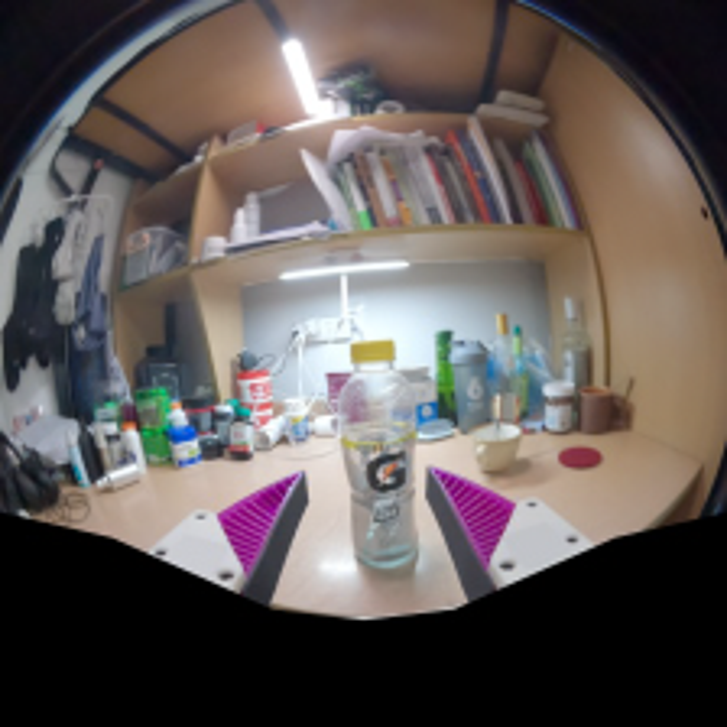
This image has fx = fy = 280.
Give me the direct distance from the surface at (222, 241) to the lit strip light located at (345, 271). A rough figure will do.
32 cm or so.
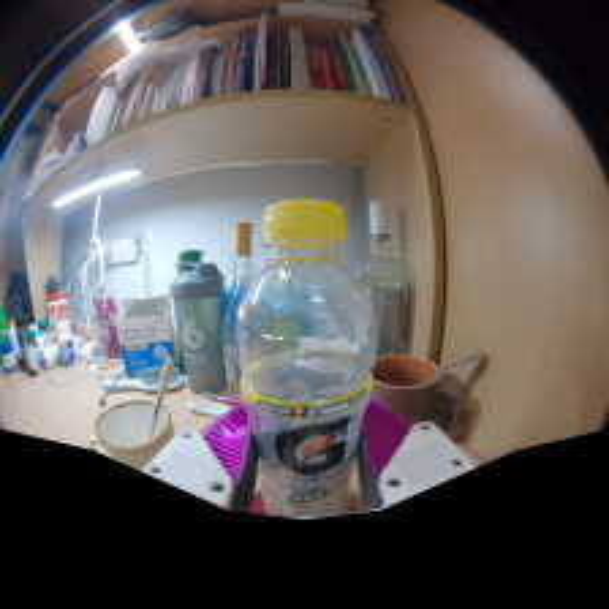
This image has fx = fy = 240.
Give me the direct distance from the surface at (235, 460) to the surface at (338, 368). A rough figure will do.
6 cm or so.
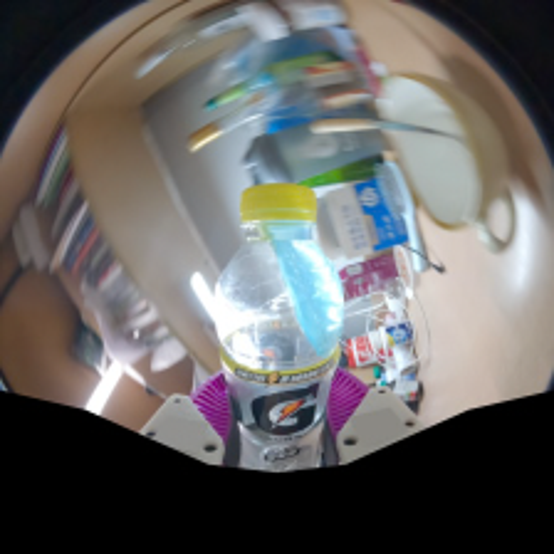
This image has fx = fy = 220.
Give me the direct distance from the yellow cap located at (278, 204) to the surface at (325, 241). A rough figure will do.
33 cm or so.
